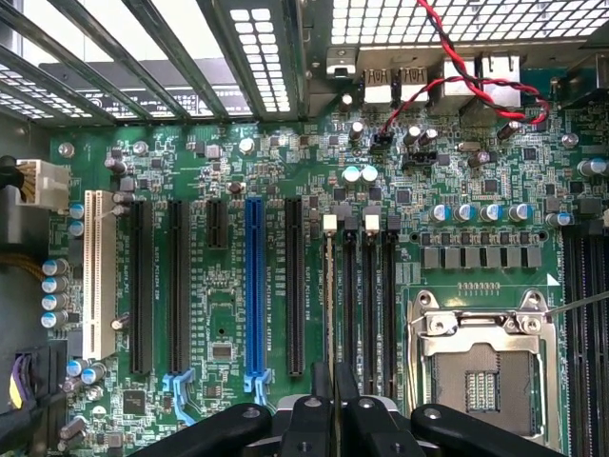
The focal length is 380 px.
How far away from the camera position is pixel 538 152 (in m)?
0.198

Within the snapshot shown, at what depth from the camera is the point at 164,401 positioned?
0.655 ft

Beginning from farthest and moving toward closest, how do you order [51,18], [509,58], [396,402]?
[51,18] > [396,402] > [509,58]

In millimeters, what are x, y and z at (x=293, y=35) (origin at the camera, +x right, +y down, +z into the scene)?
(-3, -65, 123)

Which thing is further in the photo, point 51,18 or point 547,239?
point 51,18

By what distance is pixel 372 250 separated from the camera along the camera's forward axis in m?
0.196

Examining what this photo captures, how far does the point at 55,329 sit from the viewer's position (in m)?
0.203

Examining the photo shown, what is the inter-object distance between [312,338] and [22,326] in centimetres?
15.1

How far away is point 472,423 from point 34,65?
0.623 feet

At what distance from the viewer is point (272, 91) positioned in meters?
0.167

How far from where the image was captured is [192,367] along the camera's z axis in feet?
0.657

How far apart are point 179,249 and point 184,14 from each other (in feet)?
0.442

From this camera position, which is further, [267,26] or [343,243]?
[343,243]

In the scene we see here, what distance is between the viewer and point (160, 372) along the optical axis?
201 millimetres

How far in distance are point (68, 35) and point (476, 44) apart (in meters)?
0.228

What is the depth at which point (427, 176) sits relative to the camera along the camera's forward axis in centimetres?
20.0

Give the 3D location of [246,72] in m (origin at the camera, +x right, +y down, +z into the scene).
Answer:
(-0.023, -0.064, 0.148)

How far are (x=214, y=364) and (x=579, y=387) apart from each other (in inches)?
7.45

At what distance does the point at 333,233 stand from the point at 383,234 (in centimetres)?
2.8

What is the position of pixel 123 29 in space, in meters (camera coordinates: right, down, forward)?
(-0.101, -0.113, 0.206)

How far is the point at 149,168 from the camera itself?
0.674 ft

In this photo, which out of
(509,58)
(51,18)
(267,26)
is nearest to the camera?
(267,26)

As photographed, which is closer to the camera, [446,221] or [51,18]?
[446,221]
